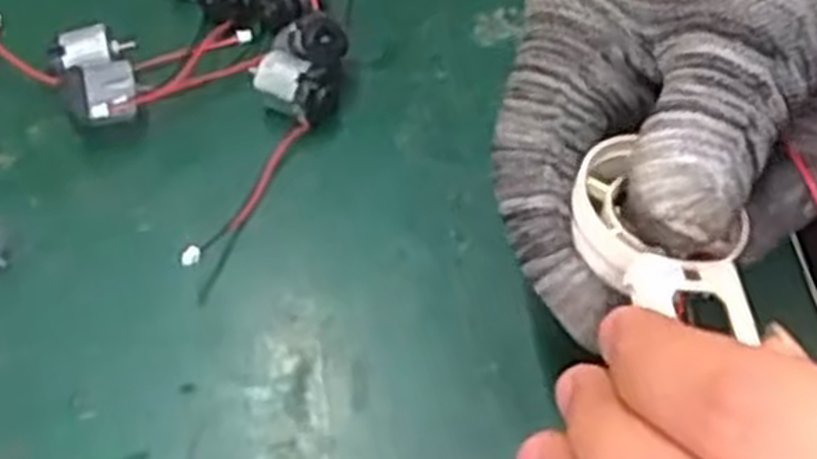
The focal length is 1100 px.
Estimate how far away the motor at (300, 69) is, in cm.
35.6
